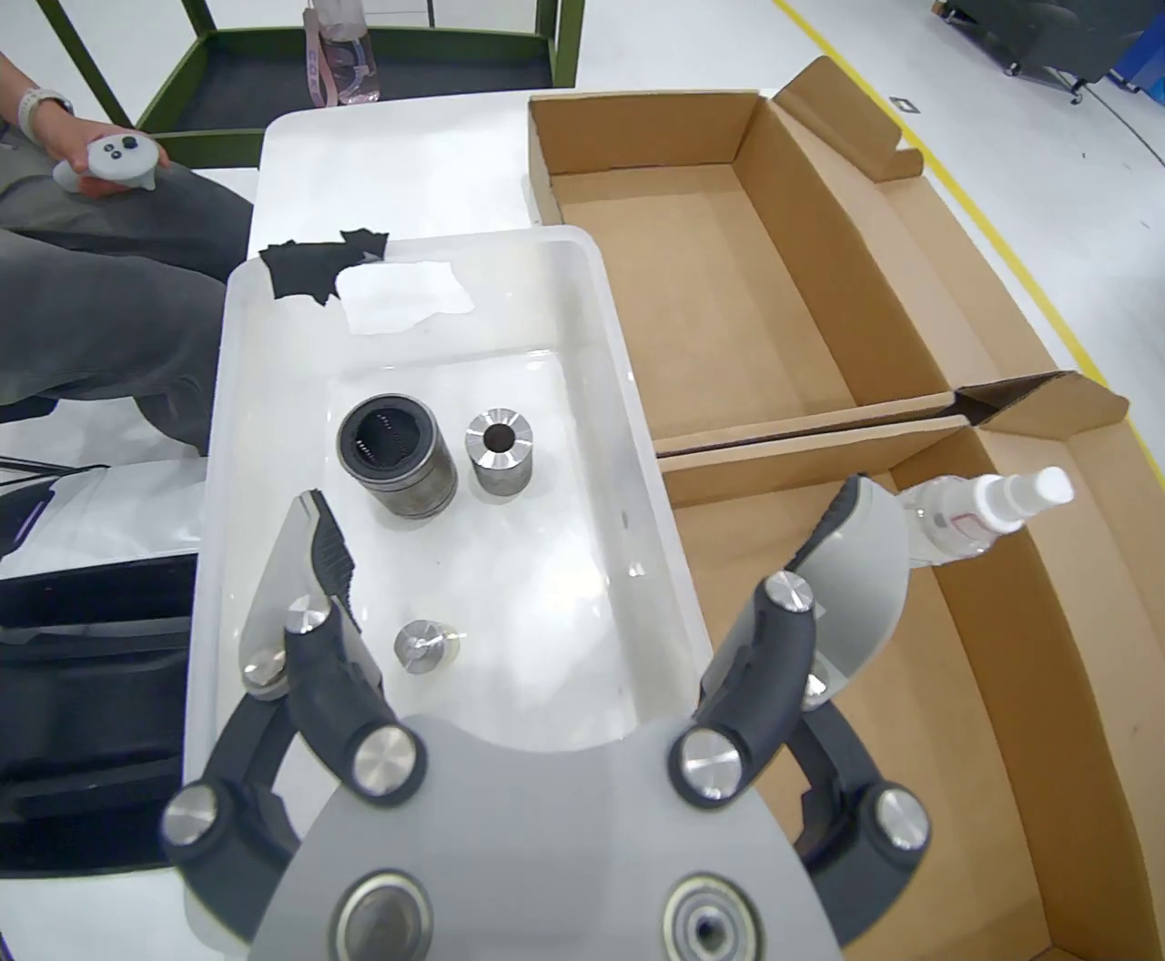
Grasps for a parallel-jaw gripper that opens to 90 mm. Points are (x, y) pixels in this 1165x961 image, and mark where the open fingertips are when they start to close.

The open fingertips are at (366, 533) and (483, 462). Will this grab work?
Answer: No

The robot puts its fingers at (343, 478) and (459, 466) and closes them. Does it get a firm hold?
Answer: Yes

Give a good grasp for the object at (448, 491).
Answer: [[342, 494], [457, 426]]

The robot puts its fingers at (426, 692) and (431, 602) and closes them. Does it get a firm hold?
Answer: Yes

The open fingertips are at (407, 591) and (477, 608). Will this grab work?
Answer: No

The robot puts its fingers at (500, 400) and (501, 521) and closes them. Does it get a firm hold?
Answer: Yes

